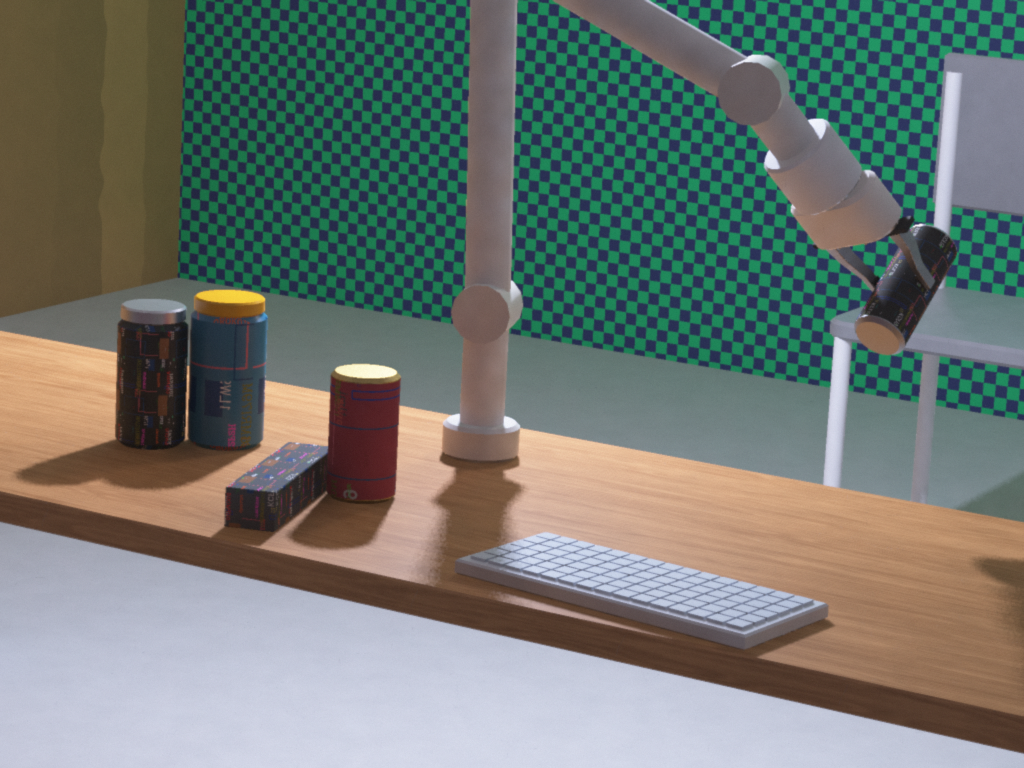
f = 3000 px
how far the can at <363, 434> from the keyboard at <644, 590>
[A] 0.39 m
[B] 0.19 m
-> [A] 0.39 m
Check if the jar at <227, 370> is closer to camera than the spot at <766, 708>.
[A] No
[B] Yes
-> [B] Yes
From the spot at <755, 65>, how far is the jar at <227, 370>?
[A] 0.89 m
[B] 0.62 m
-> [B] 0.62 m
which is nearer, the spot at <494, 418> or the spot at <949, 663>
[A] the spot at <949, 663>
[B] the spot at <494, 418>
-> [A] the spot at <949, 663>
